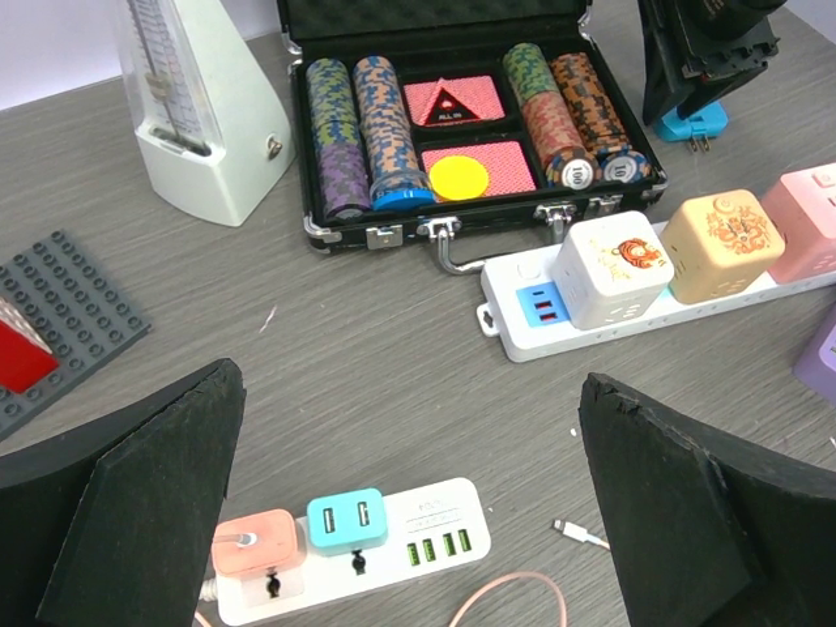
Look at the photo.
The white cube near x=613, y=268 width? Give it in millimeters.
73 mm

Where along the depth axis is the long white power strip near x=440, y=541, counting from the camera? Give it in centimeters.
33.2 cm

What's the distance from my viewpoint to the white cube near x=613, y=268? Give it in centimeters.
35.8 cm

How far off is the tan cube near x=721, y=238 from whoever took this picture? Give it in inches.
14.6 in

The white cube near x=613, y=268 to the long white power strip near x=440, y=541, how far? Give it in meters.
0.199 m

